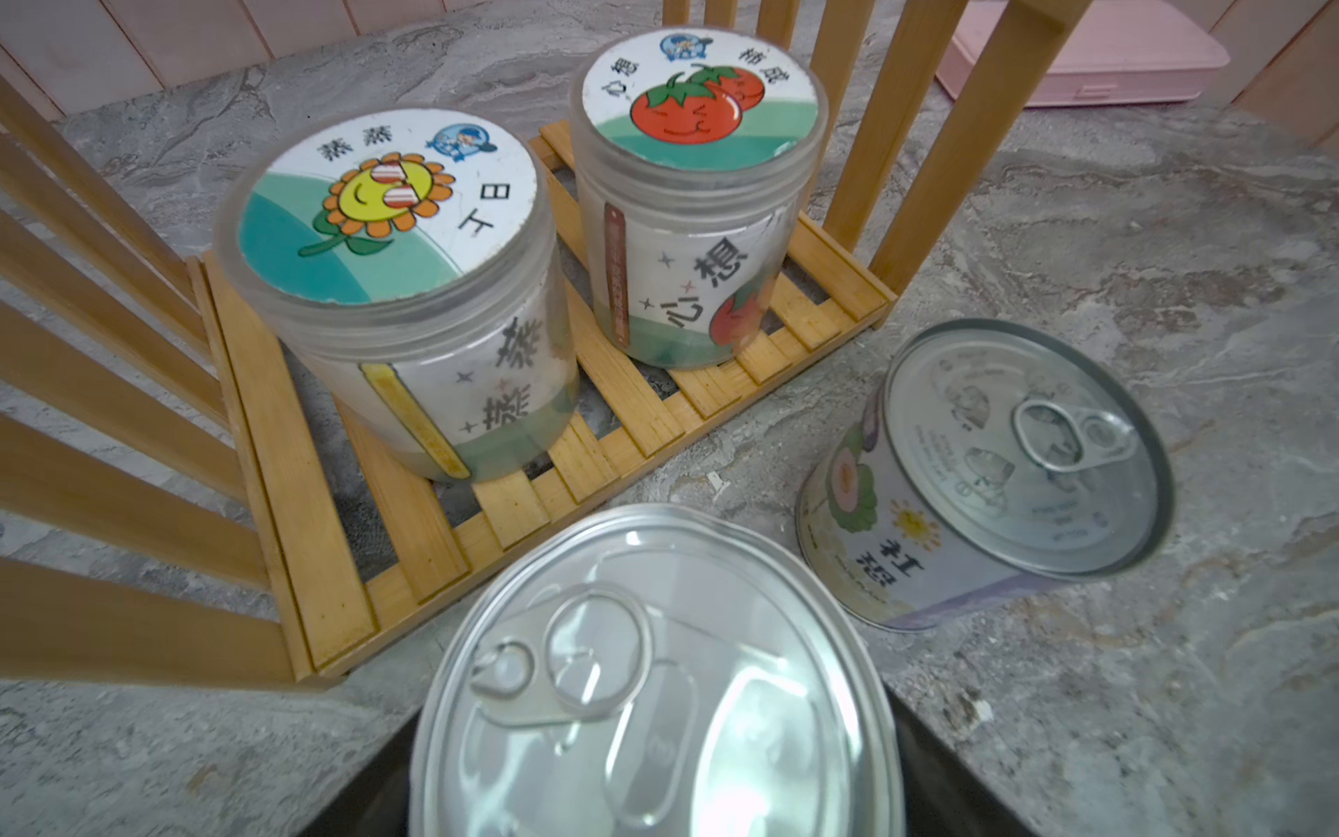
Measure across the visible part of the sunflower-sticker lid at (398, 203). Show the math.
Actual span ~ 7.3 cm
Opposite edges: (238, 236), (535, 176)
Span in pixels = sqrt((535 - 238)**2 + (236 - 176)**2) = 303 px
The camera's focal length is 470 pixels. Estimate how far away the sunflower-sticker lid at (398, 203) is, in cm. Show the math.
Distance from the camera = focal length * actual span / span in pixels = 470 * 7.3 / 303 = 11.3 cm
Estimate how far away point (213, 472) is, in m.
0.162
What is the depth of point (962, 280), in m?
0.265
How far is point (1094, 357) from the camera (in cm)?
24.3
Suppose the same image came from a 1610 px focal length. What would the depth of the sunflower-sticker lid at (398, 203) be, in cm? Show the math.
Distance from the camera = focal length * actual span / span in pixels = 1610 * 7.3 / 303 = 38.8 cm
